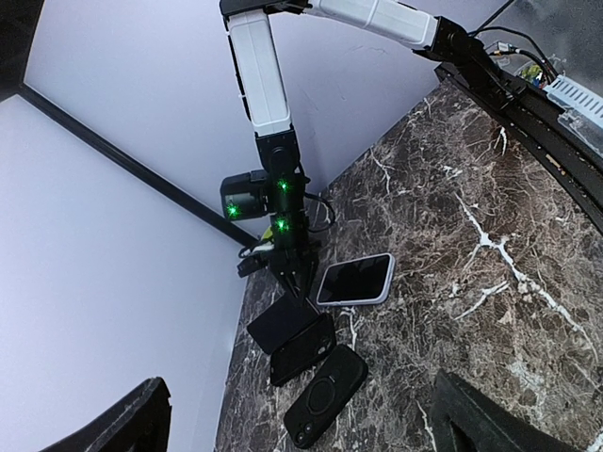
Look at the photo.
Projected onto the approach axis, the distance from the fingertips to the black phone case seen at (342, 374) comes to 21 centimetres.
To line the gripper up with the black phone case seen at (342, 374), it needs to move 6 centimetres right.
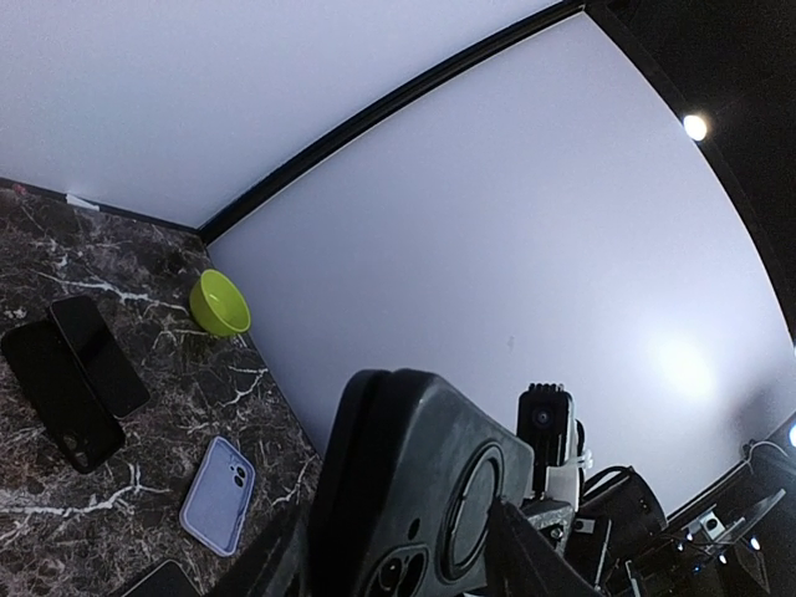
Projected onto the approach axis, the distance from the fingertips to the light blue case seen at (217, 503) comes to 23 centimetres.
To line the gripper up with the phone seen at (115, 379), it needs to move 30 centimetres left.
